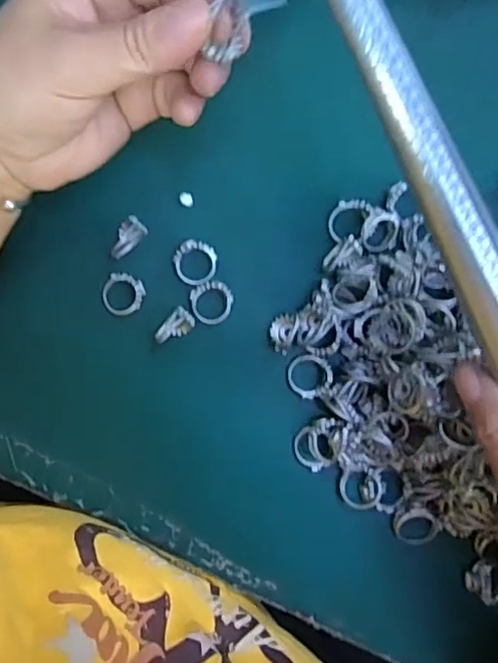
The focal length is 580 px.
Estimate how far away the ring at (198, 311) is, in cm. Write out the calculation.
Endpoints: (211, 280), (211, 325)
True size ≈ 2.4 cm
Apparent size = 325 − 280 = 45 px
Distance from the camera = focal length × true size ÷ apparent size = 580 × 2.4 ÷ 45 = 30.9 cm
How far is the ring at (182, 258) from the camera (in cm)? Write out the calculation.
Endpoints: (194, 239), (194, 286)
True size ≈ 2.4 cm
Apparent size = 286 − 239 = 47 px
Distance from the camera = focal length × true size ÷ apparent size = 580 × 2.4 ÷ 47 = 29.6 cm
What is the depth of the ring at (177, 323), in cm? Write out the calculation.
Endpoints: (187, 310), (157, 344)
True size ≈ 2.4 cm
Apparent size = √((187 − 157)² + (344 − 310)²) = 45 px
Distance from the camera = focal length × true size ÷ apparent size = 580 × 2.4 ÷ 45 = 30.9 cm
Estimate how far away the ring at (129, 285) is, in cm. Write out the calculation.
Endpoints: (123, 272), (123, 317)
True size ≈ 2.3 cm
Apparent size = 317 − 272 = 45 px
Distance from the camera = focal length × true size ÷ apparent size = 580 × 2.3 ÷ 45 = 29.6 cm
